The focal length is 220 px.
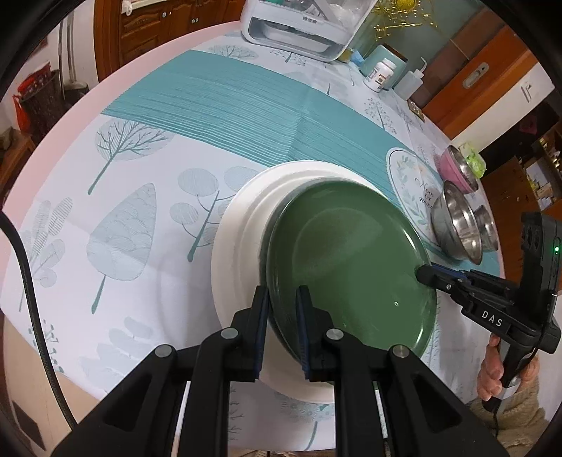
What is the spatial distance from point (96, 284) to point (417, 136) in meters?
0.641

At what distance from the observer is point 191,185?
17.4 cm

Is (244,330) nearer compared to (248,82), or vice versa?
(244,330)

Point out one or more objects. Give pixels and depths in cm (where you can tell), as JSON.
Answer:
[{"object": "pink bowl", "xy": [460, 169]}, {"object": "steel bowls", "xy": [457, 225]}, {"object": "floral plate", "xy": [404, 169], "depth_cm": 31.4}, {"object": "tablecloth", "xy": [141, 176], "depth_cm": 16.0}, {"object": "white plate", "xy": [242, 225], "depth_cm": 15.6}, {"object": "green plate", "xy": [348, 267], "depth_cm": 15.2}]

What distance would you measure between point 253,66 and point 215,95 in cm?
13.2

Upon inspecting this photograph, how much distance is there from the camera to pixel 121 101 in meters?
0.178

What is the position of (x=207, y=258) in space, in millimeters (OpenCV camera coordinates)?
(-55, 15, 158)

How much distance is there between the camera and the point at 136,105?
18.2 cm

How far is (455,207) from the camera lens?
0.304m

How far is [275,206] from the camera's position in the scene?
0.173 meters

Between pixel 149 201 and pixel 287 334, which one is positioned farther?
pixel 149 201

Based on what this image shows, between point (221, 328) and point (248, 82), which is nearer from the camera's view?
point (221, 328)

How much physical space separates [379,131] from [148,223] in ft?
1.282

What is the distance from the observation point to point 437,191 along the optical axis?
1.132ft

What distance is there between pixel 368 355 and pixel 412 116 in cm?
69.0

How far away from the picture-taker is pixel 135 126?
6.83 inches

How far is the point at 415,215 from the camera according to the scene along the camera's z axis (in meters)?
0.277

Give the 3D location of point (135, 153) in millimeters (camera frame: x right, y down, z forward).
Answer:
(-141, -84, 165)
